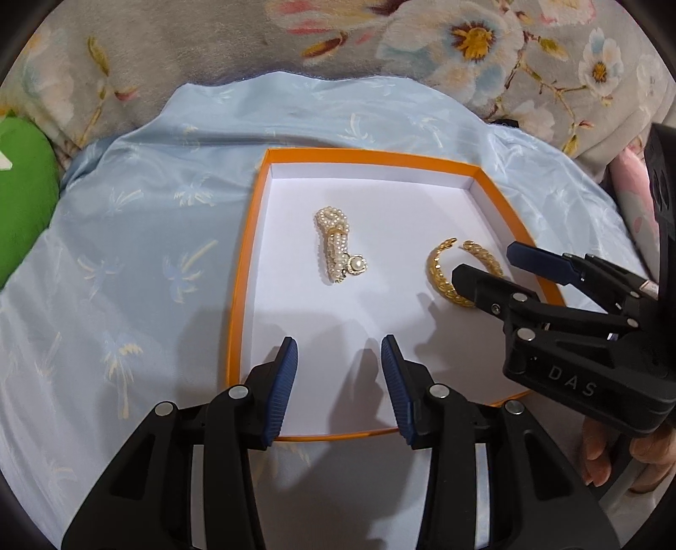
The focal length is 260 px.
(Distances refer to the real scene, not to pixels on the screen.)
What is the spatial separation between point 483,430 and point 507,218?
184 mm

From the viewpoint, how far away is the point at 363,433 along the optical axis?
0.105 metres

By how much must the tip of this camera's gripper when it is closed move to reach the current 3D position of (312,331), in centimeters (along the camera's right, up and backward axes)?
(-1.4, 0.4, -0.8)

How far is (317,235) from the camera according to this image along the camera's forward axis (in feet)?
0.588

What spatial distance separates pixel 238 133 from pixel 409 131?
0.574 feet

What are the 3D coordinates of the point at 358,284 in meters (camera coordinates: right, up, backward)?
(0.013, -0.006, -0.159)

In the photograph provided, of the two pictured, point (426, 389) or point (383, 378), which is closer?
point (426, 389)

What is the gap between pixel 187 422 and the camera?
65mm

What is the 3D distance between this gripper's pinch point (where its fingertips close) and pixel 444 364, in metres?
0.062

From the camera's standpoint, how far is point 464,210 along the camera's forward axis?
8.39 inches

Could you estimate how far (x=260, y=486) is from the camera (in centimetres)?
8.6

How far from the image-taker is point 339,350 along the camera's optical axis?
0.438 feet

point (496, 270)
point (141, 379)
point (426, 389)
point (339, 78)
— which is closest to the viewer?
point (426, 389)

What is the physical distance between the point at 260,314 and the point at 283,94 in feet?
0.750

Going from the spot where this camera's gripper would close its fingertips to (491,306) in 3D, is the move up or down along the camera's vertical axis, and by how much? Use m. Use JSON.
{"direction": "up", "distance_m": 0.020}

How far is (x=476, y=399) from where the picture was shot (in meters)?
0.120

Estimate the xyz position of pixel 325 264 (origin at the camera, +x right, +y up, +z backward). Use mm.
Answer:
(-8, 7, -166)

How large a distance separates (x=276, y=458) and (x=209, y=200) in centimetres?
19.7

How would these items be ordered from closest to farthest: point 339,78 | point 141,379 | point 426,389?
point 426,389 → point 141,379 → point 339,78

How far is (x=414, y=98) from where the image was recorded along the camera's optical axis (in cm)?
24.9

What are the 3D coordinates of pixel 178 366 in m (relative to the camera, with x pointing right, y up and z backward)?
(-0.087, -0.050, -0.116)

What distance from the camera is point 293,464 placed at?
0.096 meters

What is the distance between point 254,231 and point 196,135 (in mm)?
155

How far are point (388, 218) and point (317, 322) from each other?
0.336 feet

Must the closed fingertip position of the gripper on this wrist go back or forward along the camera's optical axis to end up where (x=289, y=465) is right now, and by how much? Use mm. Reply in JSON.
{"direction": "back", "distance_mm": 35}

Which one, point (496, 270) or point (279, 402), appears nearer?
point (279, 402)

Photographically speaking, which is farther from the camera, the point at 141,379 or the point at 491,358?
the point at 491,358
